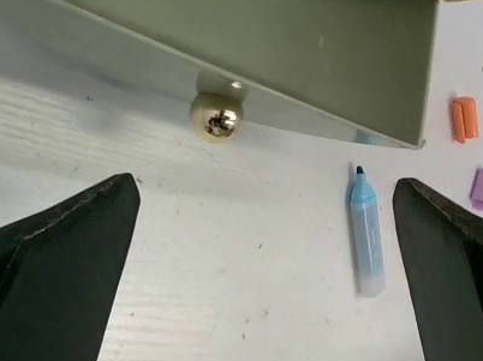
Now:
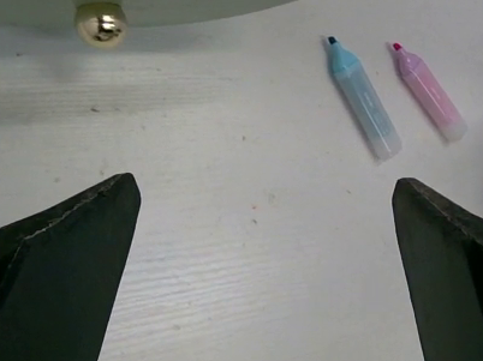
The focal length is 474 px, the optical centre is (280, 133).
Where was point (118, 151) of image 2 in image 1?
[146, 231]
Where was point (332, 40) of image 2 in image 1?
[359, 169]
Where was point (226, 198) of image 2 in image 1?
[226, 306]
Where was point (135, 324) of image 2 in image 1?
out of view
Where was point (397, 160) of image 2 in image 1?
[377, 299]
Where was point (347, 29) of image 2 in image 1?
[370, 161]
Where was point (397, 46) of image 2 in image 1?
hidden
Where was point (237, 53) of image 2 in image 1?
[280, 158]
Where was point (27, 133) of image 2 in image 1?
[65, 188]
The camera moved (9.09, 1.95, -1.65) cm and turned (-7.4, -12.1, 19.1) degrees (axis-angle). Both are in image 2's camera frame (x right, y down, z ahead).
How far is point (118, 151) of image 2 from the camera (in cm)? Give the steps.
Match in image 1: (146, 231)
Lens distortion: small
Corrected for the turn = (146, 231) rotated by (7.4, 12.1, -19.1) degrees = (277, 188)
Shift in x = 277 − 118 = 159 px
Pixels from centre = 277 − 280 = -3 px
Depth = (focal length × move right − pixels from centre × move ahead) ÷ shift = (474 × 9.09 − (-3) × (-1.65)) ÷ 159 = (4308.66 − 4.95) ÷ 159 = 4303.71 ÷ 159 = 27.1 cm
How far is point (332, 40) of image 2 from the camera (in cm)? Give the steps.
Match in image 1: (359, 169)
Lens distortion: small
Corrected for the turn = (359, 169) rotated by (7.4, 12.1, -19.1) degrees = (463, 62)
Shift in x = 463 − 332 = 131 px
Pixels from centre = 463 − 280 = 183 px
Depth = (focal length × move right − pixels from centre × move ahead) ÷ shift = (474 × 9.09 − 183 × (-1.65)) ÷ 131 = (4308.66 − (-301.95)) ÷ 131 = 4610.61 ÷ 131 = 35.2 cm
